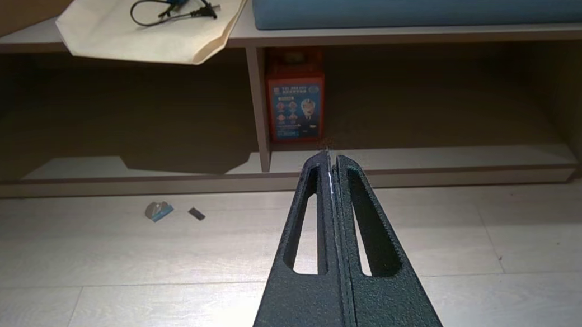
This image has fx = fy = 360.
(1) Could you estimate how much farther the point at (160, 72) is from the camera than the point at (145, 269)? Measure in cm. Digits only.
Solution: 36.8
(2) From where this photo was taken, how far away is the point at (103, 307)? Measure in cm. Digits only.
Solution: 74.1
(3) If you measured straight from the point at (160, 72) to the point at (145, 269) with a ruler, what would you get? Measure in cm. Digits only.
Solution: 64.4
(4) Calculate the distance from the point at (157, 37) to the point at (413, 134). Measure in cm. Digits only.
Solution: 65.7
